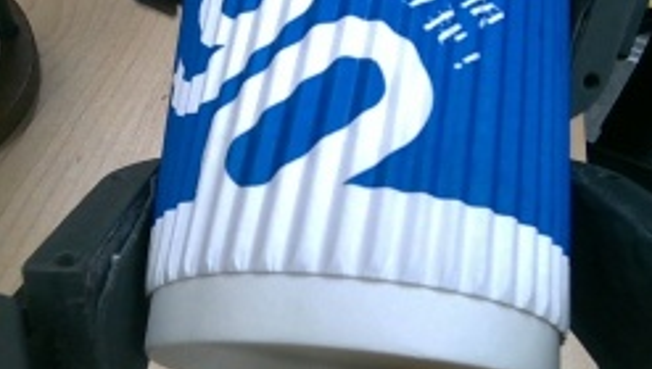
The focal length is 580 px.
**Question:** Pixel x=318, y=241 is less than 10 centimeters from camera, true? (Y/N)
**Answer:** Y

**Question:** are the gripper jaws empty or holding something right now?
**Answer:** They're holding something, with a jaw on either side of a cup.

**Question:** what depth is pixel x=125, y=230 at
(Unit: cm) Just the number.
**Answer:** 7.5

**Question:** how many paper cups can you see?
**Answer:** one

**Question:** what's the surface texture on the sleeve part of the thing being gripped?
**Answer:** vertical ridges, corrugated

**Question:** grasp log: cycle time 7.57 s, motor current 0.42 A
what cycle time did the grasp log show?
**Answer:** The grasp log showed a cycle time of 7.57 s.

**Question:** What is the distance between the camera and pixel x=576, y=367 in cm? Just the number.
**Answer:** 19.4

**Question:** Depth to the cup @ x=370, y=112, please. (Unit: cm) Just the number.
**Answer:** 6.4

